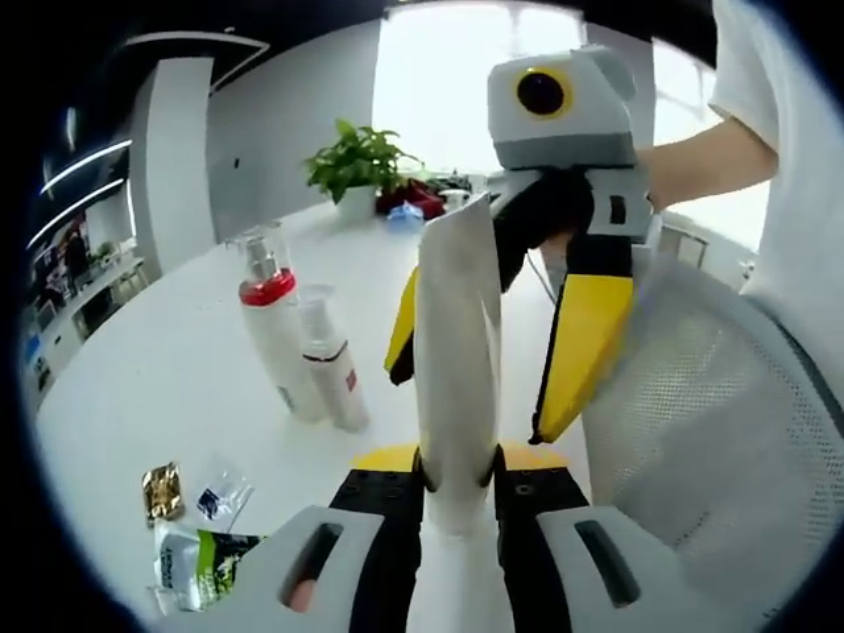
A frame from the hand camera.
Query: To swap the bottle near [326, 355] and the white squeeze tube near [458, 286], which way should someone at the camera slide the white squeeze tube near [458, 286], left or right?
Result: left
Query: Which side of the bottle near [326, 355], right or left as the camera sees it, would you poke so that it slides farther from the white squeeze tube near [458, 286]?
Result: right
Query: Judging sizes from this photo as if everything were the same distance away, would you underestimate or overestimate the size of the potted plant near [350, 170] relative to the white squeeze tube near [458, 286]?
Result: underestimate
